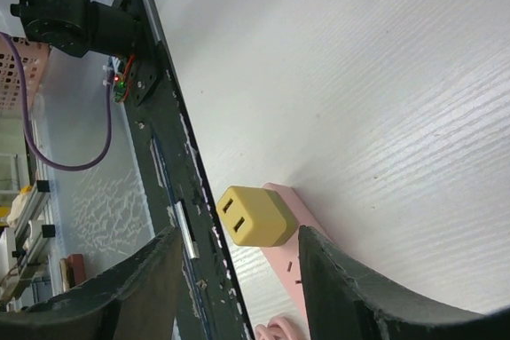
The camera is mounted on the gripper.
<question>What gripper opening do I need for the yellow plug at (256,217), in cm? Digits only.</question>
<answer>5.6</answer>
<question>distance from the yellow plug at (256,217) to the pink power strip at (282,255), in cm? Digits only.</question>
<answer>4.8</answer>
